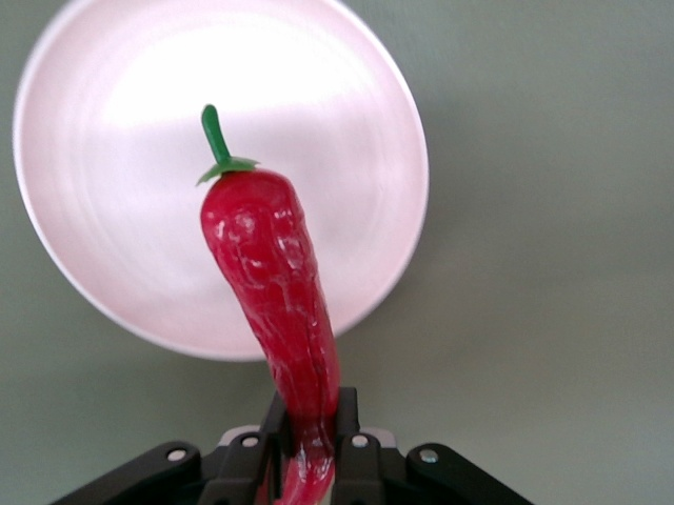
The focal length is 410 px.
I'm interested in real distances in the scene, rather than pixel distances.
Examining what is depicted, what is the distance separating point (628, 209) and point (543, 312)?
0.082 metres

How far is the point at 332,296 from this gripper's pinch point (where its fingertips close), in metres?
0.085

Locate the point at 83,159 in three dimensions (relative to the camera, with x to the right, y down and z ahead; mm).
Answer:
(-127, -49, 201)

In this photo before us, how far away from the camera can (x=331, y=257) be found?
234 millimetres

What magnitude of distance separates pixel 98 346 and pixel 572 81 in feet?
1.029

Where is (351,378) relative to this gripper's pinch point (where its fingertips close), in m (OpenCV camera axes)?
(0.018, 0.020, 0.111)

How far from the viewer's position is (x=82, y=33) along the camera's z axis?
0.571 feet

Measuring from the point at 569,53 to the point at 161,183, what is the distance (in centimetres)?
22.7

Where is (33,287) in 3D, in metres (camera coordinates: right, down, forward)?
(-0.175, 0.017, 0.230)

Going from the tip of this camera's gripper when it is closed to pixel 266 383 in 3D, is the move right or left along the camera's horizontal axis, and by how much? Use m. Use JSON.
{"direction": "left", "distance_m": 0.038}

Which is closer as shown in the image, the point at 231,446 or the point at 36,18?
the point at 231,446

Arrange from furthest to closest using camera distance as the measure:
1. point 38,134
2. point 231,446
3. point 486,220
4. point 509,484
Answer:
point 509,484 → point 486,220 → point 38,134 → point 231,446

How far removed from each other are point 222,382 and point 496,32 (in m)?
0.259

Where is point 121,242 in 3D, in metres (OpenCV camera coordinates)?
(-0.118, -0.008, 0.219)

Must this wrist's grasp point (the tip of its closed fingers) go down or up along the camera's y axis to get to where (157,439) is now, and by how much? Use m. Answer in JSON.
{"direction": "down", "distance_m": 0.062}

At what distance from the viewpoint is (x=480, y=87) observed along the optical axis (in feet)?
0.712

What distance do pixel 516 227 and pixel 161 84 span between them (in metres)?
0.212

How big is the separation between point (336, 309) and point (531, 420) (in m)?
0.184

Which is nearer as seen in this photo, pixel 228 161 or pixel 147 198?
pixel 228 161

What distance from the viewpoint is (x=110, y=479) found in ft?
0.325

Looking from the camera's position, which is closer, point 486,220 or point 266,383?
point 486,220

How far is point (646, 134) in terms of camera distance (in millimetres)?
235

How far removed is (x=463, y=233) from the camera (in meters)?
0.246

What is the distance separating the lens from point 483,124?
22.4 centimetres

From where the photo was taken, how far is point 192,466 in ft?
0.356

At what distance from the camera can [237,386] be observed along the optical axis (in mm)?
268

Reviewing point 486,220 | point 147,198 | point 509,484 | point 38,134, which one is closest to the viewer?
point 38,134
